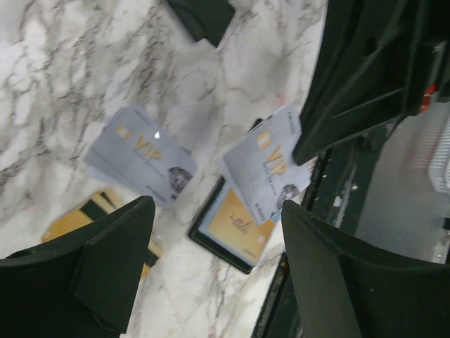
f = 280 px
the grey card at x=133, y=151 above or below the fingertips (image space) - above
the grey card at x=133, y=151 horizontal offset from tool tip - 3.0 inches to the left
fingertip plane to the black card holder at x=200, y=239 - 1.9 inches
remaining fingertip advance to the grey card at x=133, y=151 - 3.4 inches
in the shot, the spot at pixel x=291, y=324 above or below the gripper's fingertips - below
